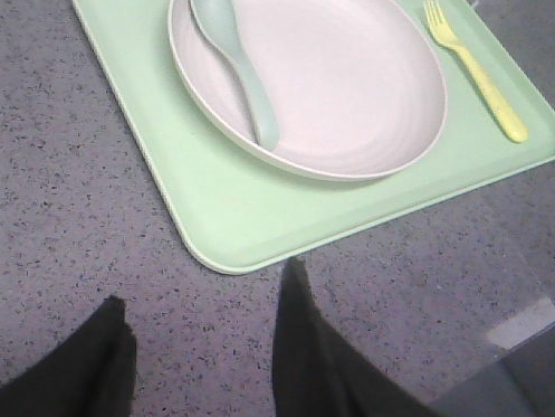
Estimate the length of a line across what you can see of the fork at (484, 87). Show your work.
Physical size: about 16.3 cm
Endpoints: (424, 3), (522, 141)
Size in pixels = sqrt((522 - 424)^2 + (141 - 3)^2) = 169 px
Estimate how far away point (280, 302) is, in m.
0.135
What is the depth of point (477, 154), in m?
0.455
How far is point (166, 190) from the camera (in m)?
0.341
